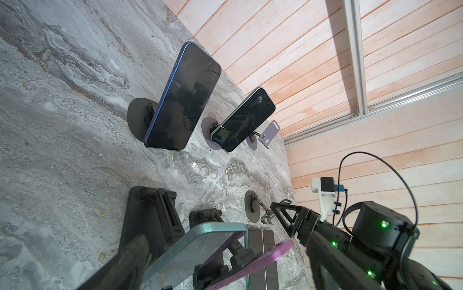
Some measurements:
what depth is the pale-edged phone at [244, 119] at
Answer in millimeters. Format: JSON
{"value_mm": 335}

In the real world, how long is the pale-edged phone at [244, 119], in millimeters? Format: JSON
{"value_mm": 140}

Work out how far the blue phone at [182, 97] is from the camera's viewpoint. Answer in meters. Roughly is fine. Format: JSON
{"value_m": 0.23}

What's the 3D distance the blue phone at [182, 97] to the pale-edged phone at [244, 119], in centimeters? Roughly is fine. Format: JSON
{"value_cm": 15}

